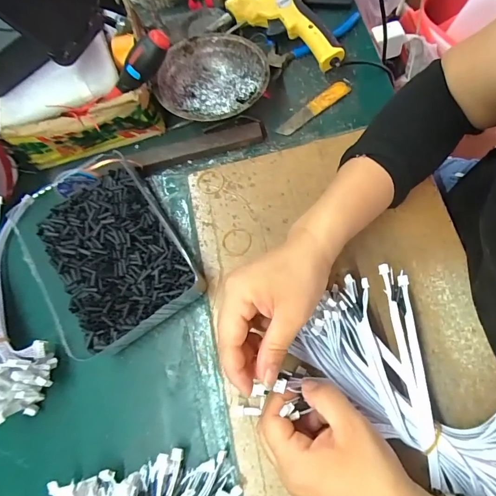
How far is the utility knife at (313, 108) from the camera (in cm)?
43.5
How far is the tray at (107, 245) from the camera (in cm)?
37.4
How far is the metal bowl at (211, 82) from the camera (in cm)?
42.6
